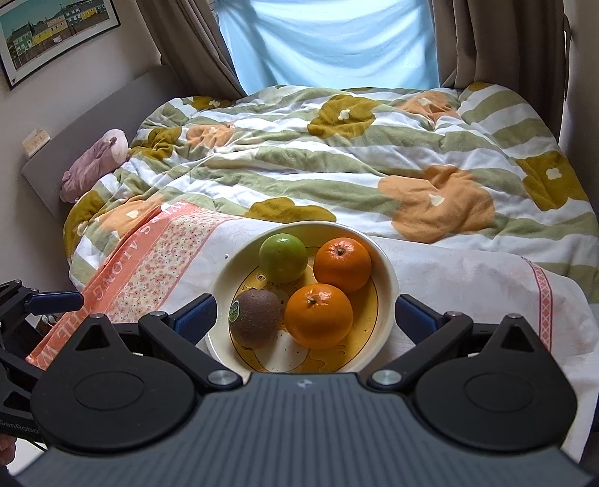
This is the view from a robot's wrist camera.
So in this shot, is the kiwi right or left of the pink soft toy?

Right.

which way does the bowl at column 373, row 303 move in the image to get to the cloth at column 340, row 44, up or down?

Up.

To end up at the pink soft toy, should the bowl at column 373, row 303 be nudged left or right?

Left.

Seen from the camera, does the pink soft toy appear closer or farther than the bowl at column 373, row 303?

Farther.

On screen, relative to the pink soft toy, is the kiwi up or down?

Down.

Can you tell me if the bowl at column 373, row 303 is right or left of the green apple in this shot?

Right.

